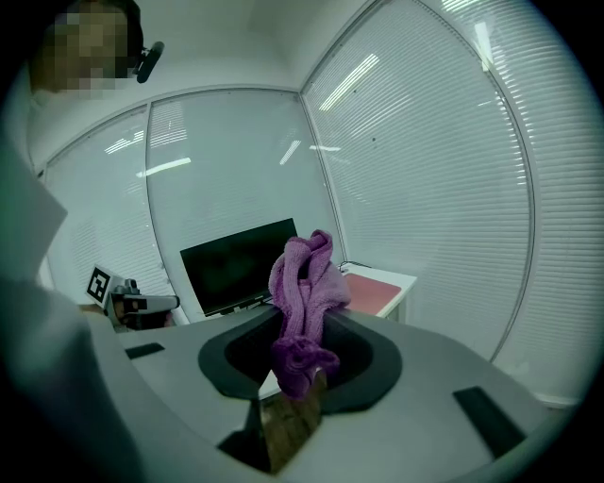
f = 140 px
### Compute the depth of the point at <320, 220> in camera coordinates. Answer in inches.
43.3 inches.

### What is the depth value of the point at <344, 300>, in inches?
3.9 inches.

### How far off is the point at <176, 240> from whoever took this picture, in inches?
26.7 inches.

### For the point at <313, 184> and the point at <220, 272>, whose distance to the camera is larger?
The point at <313, 184>.

